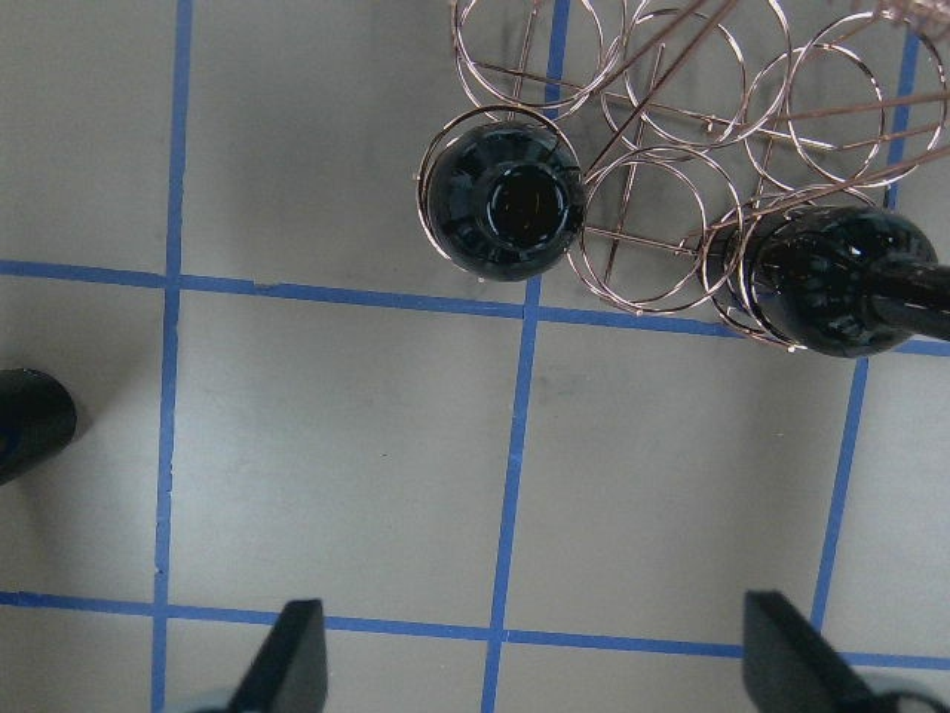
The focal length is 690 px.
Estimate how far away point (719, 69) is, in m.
0.449
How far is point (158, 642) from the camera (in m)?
0.496
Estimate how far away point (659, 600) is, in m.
0.501
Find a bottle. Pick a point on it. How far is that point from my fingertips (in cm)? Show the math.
Where the fingertips would meet: pixel (530, 610), depth ≈ 16.0 cm
Bottle: pixel (506, 189), depth ≈ 20.7 cm
Forward = object depth − fingertip depth = 20.7 − 16.0 = 4.7 cm
Right of the fingertips ≈ -0.4 cm
Down from the fingertips ≈ -10.9 cm
Total distance = √(forward² + right² + down²) = √(4.7² + (-0.4)² + (-10.9)²) = 11.9 cm
